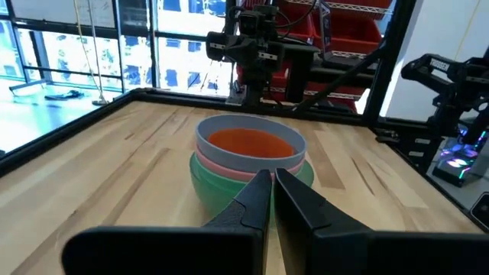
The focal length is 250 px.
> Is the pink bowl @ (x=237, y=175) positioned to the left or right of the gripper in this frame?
Left
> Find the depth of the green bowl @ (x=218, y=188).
0.259 meters
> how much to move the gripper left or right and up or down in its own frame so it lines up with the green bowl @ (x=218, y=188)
Left: 0.041 meters / down: 0.081 meters
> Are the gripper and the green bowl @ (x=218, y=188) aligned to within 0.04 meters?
No
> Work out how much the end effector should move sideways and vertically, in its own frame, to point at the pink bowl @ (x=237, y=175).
Left: 0.020 meters / down: 0.063 meters
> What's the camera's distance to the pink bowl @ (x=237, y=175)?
0.248 meters
